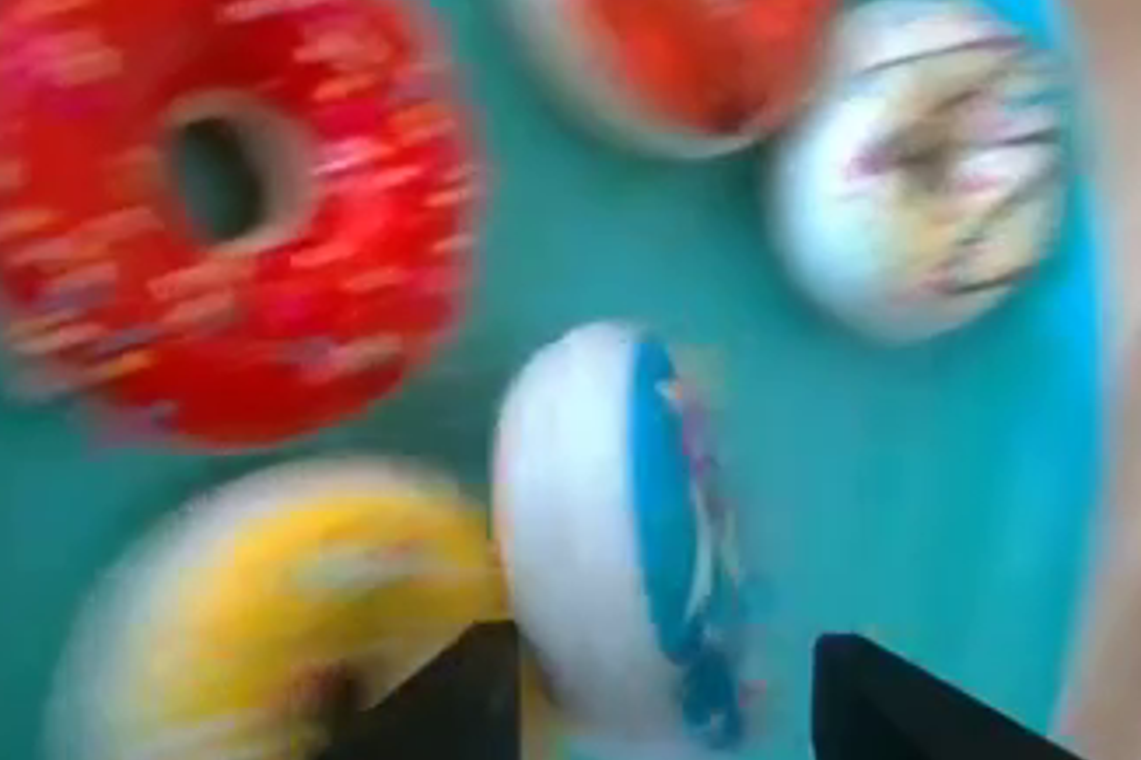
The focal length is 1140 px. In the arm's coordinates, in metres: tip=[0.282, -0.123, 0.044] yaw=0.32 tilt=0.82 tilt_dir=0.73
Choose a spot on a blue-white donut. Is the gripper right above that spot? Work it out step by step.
Blue-white donut: pixel (631, 551)
Going straight down, the gripper lands at: (515, 640)
Gap right in the image ≈ -0.016 m, ignoring height (the point only appears right of the landing spot because of the viewpoint)
Gap up in the image ≈ 0.015 m
Image right, in the arm's axes = (cos(yaw), sin(yaw)) = (cos(0.32), sin(0.32)) = (0.949, 0.315)
Image up, in the arm's axes = (-sin(yaw), cos(yaw)) = (-0.315, 0.949)
Move = gap right × image right + gap up × image up = -0.016 × (0.949, 0.315) + 0.015 × (-0.315, 0.949) = (-0.020, 0.009) m
Goal = tip + move = (0.282, -0.123) + (-0.020, 0.009) = (0.262, -0.114) m
Distance to move = √((-0.020)² + 0.009²) = 0.022 m
Lined up (within 0.02 m)? 0.022 ≥ 0.02, so no
